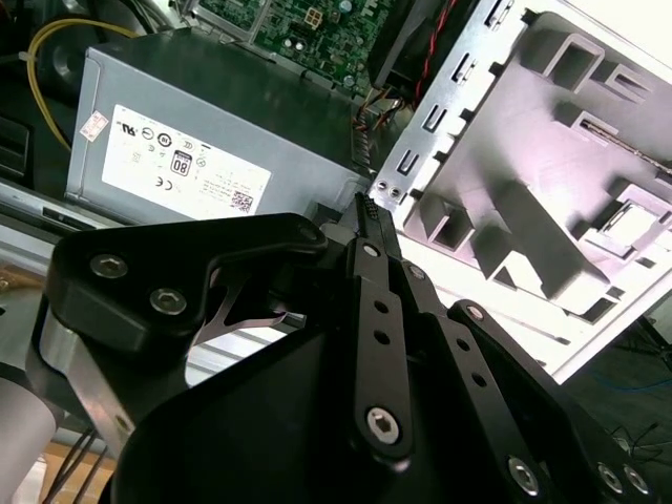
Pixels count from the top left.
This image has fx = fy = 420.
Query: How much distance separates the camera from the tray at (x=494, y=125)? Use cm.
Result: 34.1 centimeters.
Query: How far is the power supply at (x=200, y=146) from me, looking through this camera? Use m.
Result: 0.200 meters.
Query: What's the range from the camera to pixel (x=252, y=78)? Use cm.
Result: 25.7 centimeters.
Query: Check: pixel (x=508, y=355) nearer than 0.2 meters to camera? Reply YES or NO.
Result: YES.
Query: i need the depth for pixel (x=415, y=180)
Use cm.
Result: 19.0 centimeters.
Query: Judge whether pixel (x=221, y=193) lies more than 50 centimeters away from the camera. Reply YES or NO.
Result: NO.
